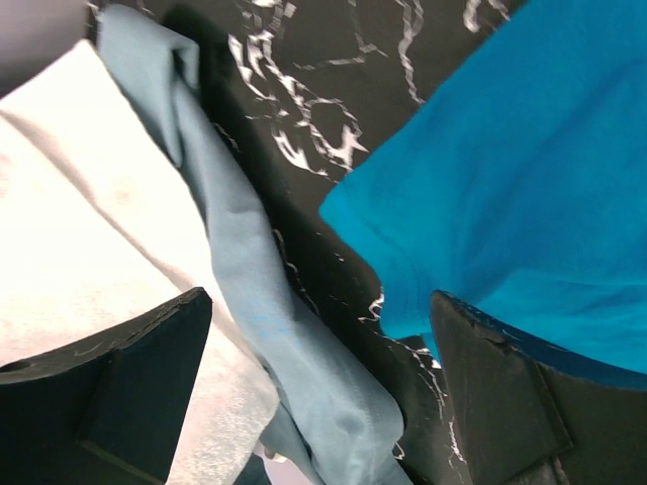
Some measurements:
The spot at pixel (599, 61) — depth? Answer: 10.7 centimeters.
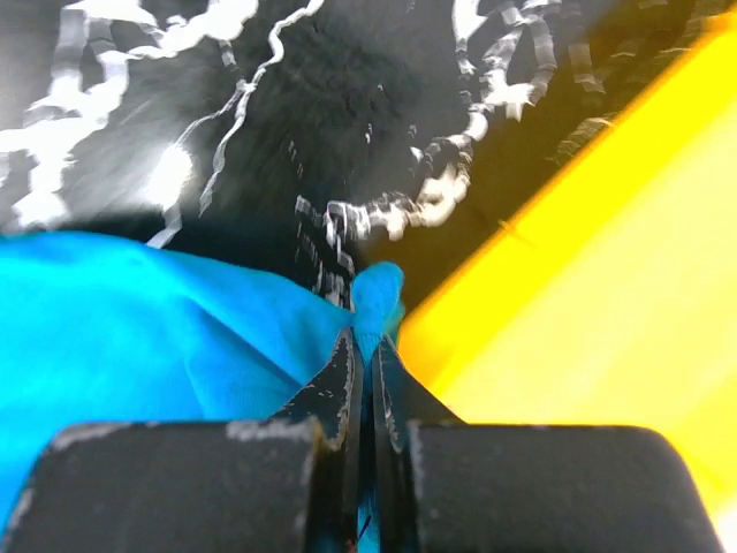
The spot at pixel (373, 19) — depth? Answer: 16.4 centimeters.
